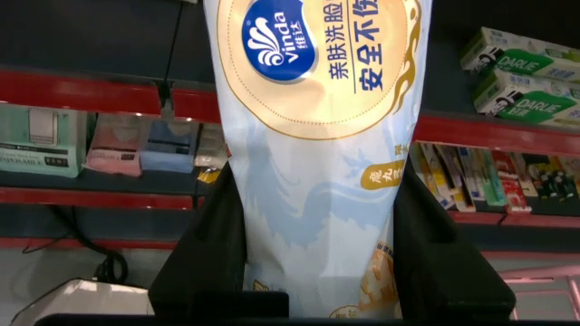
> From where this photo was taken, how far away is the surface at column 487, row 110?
41.1 centimetres
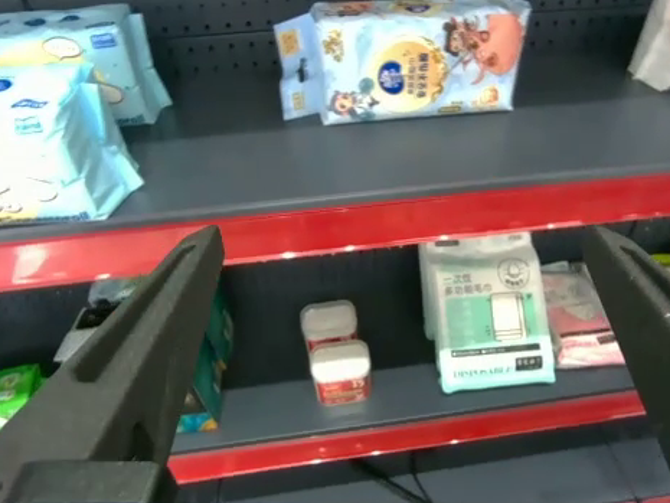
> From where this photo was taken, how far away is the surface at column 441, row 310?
73.1 centimetres
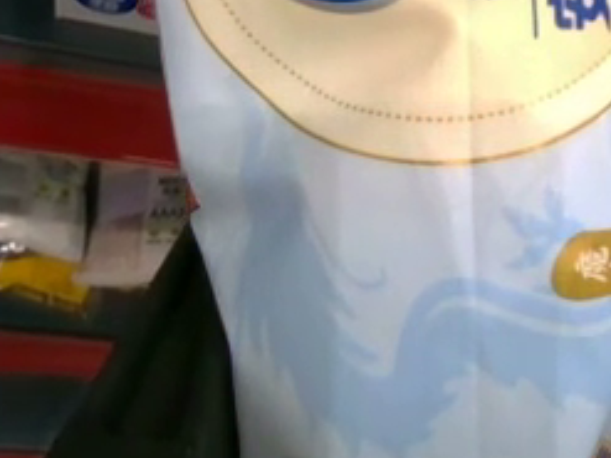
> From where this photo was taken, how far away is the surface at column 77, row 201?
73.5 centimetres
